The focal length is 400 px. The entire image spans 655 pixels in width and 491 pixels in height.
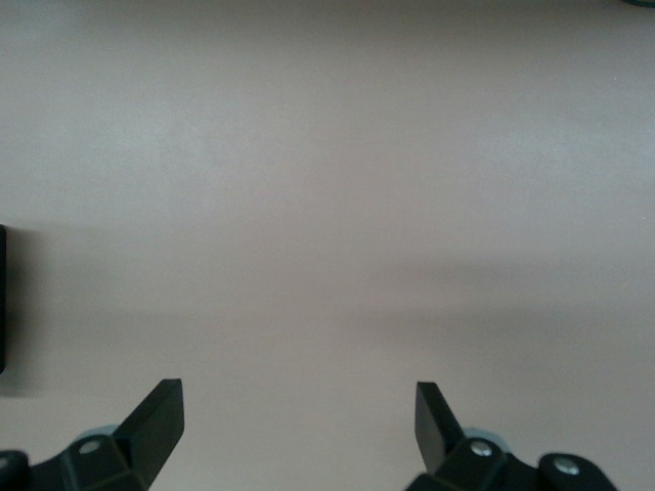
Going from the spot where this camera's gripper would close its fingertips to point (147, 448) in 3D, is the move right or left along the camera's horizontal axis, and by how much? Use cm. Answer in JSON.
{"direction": "left", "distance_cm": 4.6}

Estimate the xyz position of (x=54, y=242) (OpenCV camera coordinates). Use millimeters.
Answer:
(-393, -6, 560)

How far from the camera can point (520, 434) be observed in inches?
23.14

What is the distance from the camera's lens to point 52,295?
570mm

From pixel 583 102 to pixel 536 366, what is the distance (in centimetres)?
37.4

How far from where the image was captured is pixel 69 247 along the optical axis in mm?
560

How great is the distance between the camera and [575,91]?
525 millimetres

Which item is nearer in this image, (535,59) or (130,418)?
(130,418)

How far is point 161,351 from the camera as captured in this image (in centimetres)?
57.9

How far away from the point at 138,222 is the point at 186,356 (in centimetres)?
20.5

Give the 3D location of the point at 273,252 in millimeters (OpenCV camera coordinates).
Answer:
(-79, 7, 557)

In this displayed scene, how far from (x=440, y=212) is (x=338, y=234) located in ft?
0.475

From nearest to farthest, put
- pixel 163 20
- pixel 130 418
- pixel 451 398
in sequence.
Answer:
pixel 130 418, pixel 163 20, pixel 451 398

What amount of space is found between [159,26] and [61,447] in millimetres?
632

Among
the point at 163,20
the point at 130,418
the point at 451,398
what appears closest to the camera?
the point at 130,418

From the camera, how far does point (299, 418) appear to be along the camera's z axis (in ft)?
1.932

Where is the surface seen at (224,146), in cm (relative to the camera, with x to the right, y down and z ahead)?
(-14.4, -13.7, 54.0)

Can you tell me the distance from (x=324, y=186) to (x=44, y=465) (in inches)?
18.46

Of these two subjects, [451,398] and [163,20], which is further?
[451,398]

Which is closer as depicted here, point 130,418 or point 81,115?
point 130,418

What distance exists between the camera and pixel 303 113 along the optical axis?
53.3 centimetres

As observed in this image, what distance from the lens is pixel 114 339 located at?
22.72 inches

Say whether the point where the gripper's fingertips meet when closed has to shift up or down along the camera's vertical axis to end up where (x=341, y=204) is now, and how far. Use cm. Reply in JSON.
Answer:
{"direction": "up", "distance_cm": 11.9}

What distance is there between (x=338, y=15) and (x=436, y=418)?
1.752 ft

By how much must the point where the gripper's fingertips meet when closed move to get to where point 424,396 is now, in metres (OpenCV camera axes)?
(0.043, -0.008, -0.027)

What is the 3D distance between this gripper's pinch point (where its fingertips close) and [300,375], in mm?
437

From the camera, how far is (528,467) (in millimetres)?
104
